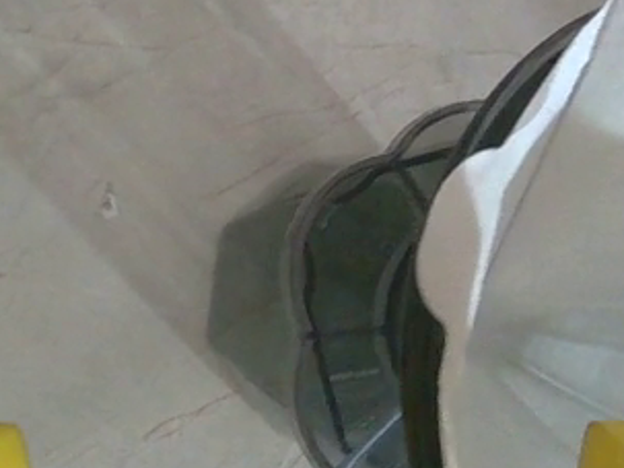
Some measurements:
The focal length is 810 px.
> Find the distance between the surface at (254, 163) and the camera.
Depth: 26.7 centimetres.
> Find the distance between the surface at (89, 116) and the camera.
Depth: 25.1 centimetres.
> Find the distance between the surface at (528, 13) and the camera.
Depth: 30.0 centimetres.
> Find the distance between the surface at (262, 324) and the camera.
Depth: 26.6 centimetres.
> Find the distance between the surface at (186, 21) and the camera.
Depth: 26.1 centimetres.
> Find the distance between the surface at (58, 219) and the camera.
Depth: 24.8 centimetres.
